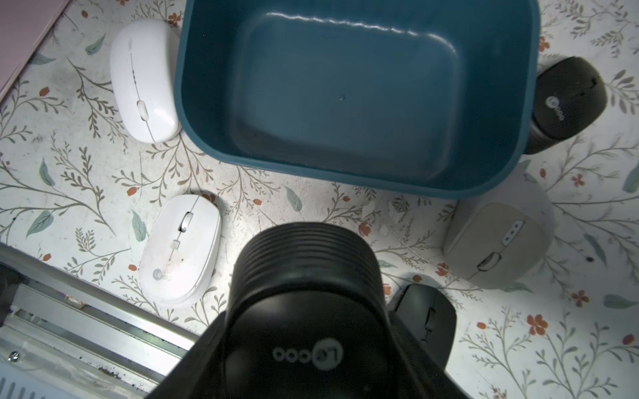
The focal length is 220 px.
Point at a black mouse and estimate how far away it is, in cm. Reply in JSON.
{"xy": [571, 98], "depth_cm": 18.5}
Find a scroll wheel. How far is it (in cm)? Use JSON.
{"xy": [140, 103], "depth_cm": 19.8}
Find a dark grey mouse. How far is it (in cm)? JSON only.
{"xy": [424, 309], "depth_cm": 19.3}
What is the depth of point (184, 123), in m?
0.15
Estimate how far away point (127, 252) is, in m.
0.22
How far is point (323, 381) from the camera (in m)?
0.06
